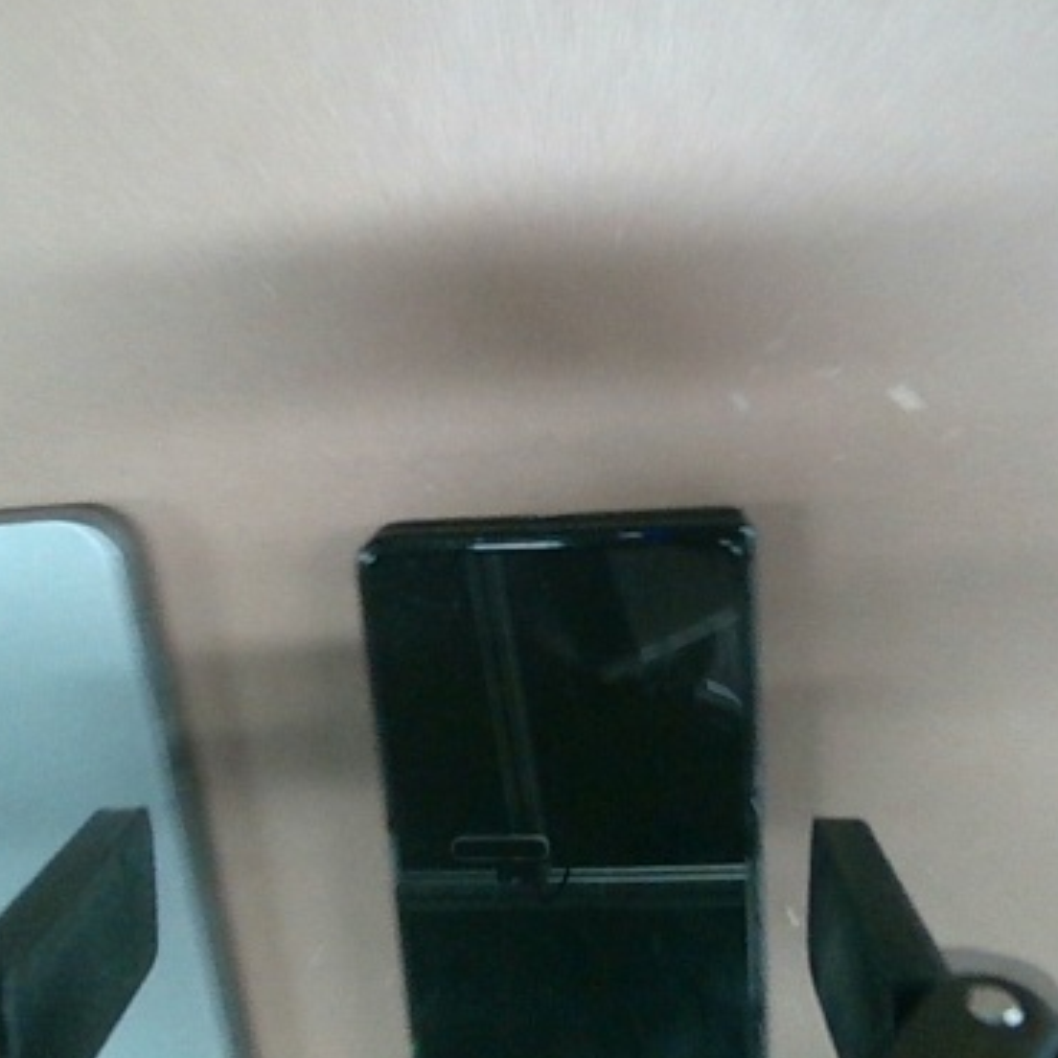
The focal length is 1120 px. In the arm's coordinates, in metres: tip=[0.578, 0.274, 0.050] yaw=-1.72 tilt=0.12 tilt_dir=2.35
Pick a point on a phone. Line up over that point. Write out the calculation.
Phone: pixel (564, 691)
Going straight down, the gripper lands at: (520, 727)
Error right in the image ≈ 0.008 m
Error up in the image ≈ 0.007 m
Image right, in the arm's axes = (cos(yaw), sin(yaw)) = (cos(-1.72), sin(-1.72)) = (-0.149, -0.989)
Image up, in the arm's axes = (-sin(yaw), cos(yaw)) = (0.989, -0.149)
Move = error right × image right + error up × image up = 0.008 × (-0.149, -0.989) + 0.007 × (0.989, -0.149) = (0.006, -0.009) m
Target = tip + move = (0.578, 0.274) + (0.006, -0.009) = (0.584, 0.265) m
Distance to move = √(0.006² + (-0.009)²) = 0.011 m
Lined up to begin with (within 0.02 m)? 0.011 < 0.02, so yes
